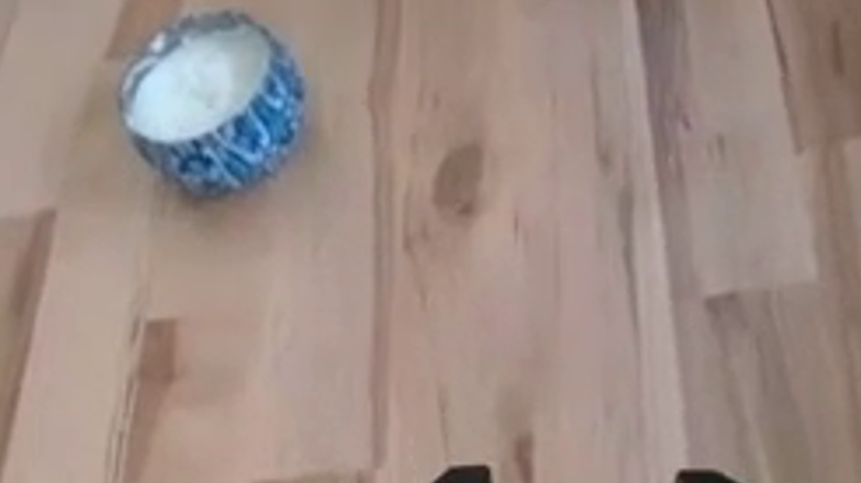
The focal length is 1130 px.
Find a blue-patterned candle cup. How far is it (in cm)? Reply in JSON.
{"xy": [211, 82], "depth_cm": 38.7}
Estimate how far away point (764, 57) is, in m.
0.378
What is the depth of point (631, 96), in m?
0.383
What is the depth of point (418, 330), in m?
0.359
